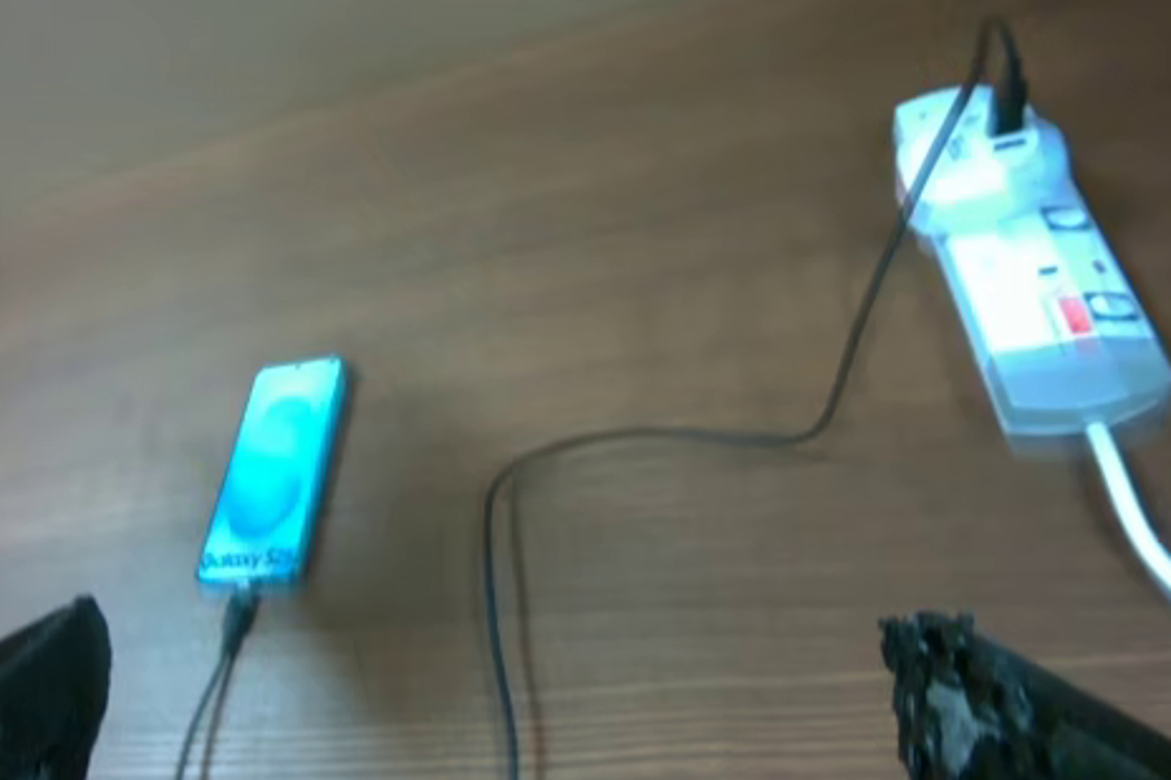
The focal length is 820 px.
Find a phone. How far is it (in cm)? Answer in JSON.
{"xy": [263, 526], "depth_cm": 46.7}
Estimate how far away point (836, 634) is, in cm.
33.9
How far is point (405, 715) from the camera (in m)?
0.382
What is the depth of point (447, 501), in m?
0.444
